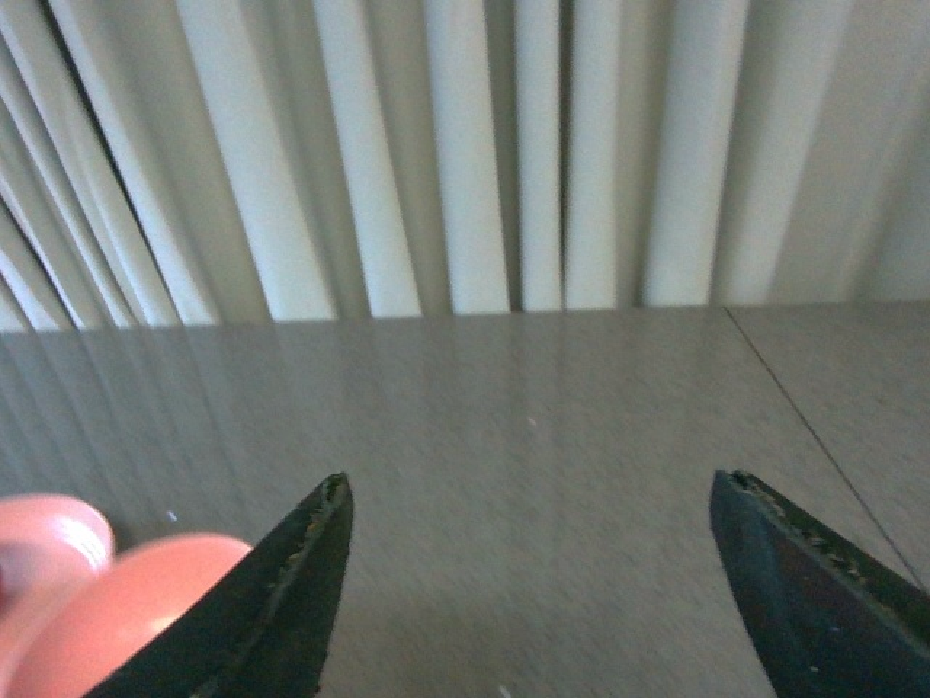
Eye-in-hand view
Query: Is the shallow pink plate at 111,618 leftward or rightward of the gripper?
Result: left
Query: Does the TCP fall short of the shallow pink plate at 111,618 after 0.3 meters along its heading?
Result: No.
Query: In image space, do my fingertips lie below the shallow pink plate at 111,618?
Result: No.
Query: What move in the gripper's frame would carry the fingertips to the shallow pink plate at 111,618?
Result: Left by 0.226 meters, down by 0.246 meters, forward by 0.147 meters.
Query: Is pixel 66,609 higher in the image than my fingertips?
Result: No.
